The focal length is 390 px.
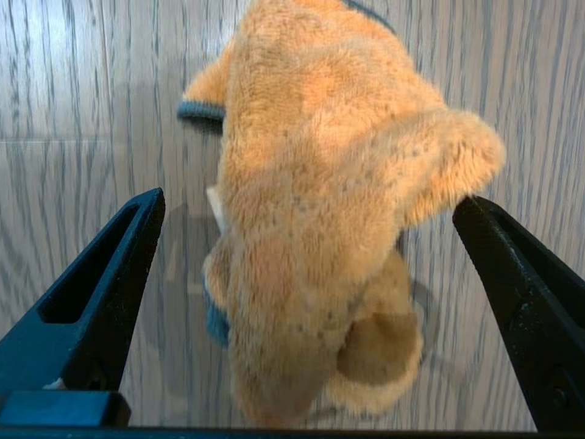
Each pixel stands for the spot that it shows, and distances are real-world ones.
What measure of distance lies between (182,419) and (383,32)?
19.5cm

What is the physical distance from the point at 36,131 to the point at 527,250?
18.1 cm

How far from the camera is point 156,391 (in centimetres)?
18.2

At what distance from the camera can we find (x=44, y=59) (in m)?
0.156

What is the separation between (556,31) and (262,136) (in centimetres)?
14.8

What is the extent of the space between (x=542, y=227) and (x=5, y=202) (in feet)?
0.798

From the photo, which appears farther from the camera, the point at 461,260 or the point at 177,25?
the point at 461,260

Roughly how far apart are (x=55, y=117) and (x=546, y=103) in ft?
0.704

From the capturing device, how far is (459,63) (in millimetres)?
171

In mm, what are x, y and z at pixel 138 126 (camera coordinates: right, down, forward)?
(-65, -39, 162)

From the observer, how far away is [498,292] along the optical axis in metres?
0.099

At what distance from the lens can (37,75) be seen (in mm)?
156

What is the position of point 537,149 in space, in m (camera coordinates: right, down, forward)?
(0.112, -0.032, 0.181)

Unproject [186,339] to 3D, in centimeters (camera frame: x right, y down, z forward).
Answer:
(-4.9, 5.6, 17.9)

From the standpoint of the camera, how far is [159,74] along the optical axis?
160 millimetres

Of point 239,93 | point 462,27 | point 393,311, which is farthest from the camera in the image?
point 462,27

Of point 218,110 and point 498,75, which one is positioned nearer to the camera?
point 218,110

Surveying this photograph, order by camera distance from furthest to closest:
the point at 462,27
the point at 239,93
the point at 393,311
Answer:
the point at 462,27
the point at 393,311
the point at 239,93

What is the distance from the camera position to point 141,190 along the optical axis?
16.6 centimetres

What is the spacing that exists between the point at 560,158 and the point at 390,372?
127 millimetres

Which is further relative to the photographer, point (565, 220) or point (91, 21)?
point (565, 220)

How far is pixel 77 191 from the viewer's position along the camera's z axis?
0.164 m

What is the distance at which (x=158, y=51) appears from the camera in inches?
6.26
